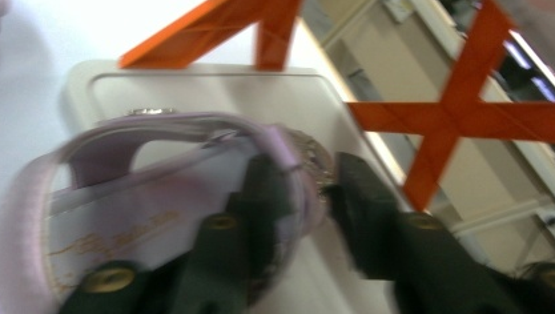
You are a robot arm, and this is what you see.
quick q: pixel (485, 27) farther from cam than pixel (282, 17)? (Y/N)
Y
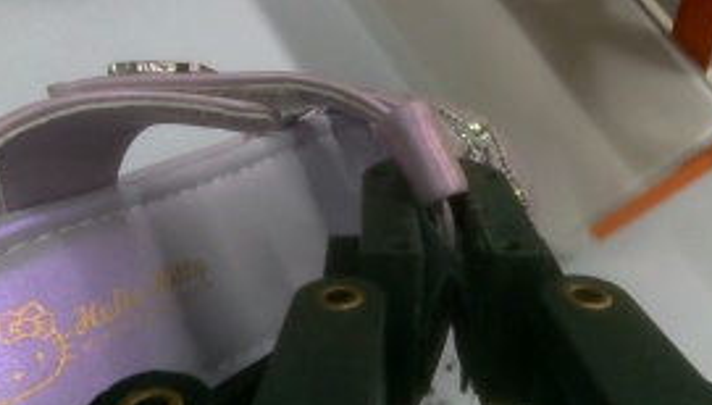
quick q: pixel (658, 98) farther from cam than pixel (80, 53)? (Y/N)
Y
